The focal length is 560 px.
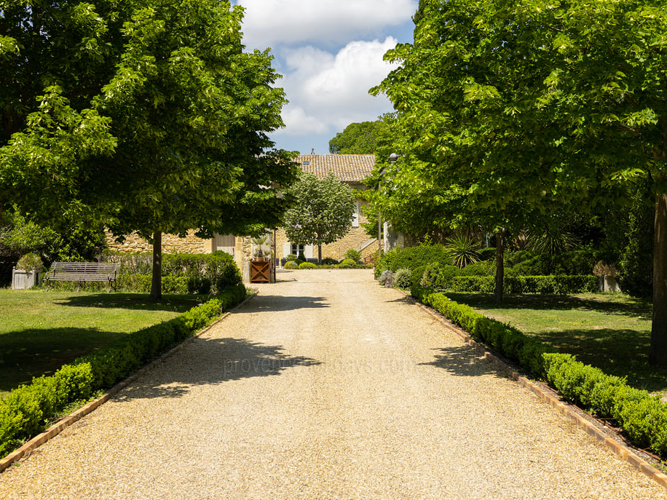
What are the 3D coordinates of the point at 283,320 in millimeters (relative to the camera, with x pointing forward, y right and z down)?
(15318, -1381, 1951)

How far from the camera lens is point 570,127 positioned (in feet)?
23.6

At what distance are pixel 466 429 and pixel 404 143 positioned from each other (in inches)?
500

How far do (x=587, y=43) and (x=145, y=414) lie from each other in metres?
7.18

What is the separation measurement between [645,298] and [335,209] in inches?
1074

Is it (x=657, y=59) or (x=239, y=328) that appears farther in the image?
(x=239, y=328)

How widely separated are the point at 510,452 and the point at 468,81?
496 centimetres

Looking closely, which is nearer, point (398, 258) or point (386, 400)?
point (386, 400)

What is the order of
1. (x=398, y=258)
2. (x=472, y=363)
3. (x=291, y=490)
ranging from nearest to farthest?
(x=291, y=490), (x=472, y=363), (x=398, y=258)

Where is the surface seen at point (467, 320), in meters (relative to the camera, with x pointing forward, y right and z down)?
(12.87, 3.09, 1.63)

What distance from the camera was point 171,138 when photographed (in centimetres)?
871

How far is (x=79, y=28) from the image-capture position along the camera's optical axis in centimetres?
775

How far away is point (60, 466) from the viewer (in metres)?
5.23

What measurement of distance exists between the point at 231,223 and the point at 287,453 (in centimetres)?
1318

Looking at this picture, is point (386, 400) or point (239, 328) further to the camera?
point (239, 328)

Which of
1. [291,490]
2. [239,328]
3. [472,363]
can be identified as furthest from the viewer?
[239,328]

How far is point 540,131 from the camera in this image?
756 centimetres

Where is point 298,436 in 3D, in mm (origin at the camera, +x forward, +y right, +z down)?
(6062, -388, 2038)

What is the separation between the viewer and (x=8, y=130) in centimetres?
827

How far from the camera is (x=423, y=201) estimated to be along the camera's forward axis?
1649 cm

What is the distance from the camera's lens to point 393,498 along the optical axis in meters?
4.56

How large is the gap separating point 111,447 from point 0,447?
3.34 ft

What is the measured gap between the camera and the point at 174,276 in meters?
22.7
